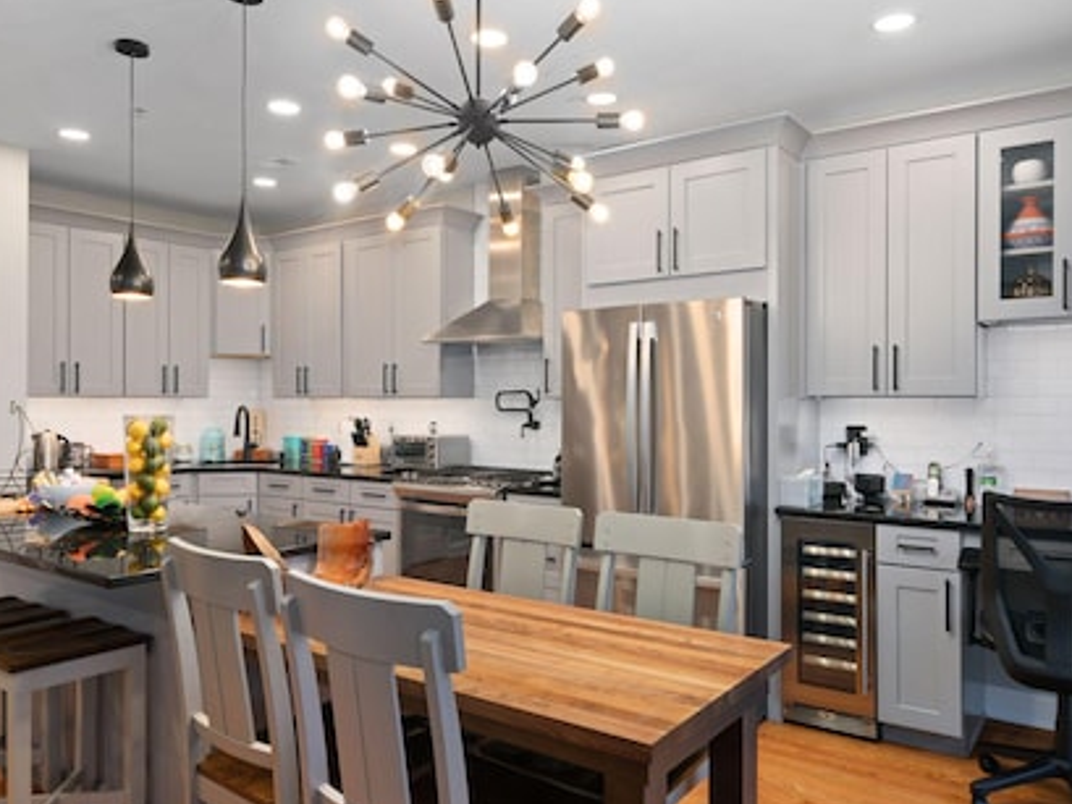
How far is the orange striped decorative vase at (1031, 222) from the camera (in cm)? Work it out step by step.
Edge pixels: (1028, 195), (1028, 248)
True size ~ 21.2 cm
Size in the image = 248 - 195 = 53 px
Focal length ~ 870 px
Depth = focal length * true size / size in the image = 870 * 21.2 / 53 = 348.0 cm
